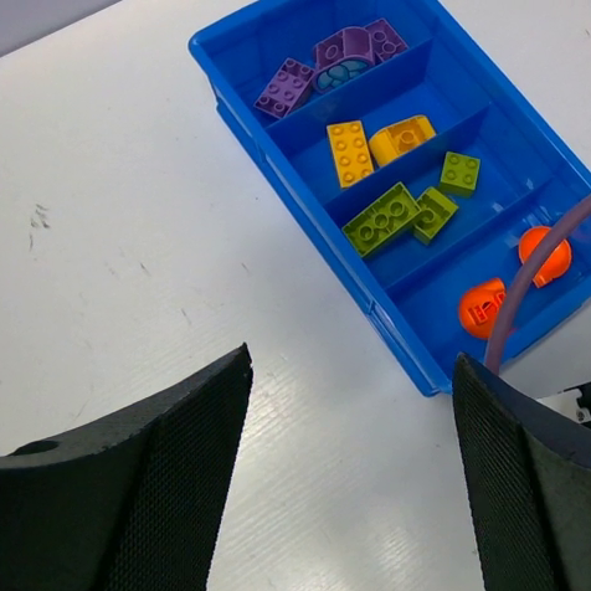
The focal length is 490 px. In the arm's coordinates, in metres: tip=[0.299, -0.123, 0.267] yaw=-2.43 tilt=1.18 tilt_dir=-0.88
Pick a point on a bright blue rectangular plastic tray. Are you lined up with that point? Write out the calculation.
Bright blue rectangular plastic tray: at (450, 93)
Going straight down, the gripper lands at: (346, 415)
Gap right in the picture ≈ 0.088 m
Gap up in the picture ≈ 0.292 m
Picture right, in the arm's axes = (cos(yaw), sin(yaw)) = (cos(-2.43), sin(-2.43)) = (-0.757, -0.653)
Picture up, in the arm's axes = (-sin(yaw), cos(yaw)) = (0.653, -0.757)
Move = gap right · picture right + gap up · picture up = 0.088 · (-0.757, -0.653) + 0.292 · (0.653, -0.757) = (0.124, -0.279) m
Target = tip + move = (0.299, -0.123) + (0.124, -0.279) = (0.423, -0.402) m
Length of the move = √(0.124² + (-0.279)²) = 0.305 m
Lined up (within 0.02 m)? 0.305 ≥ 0.02, so no
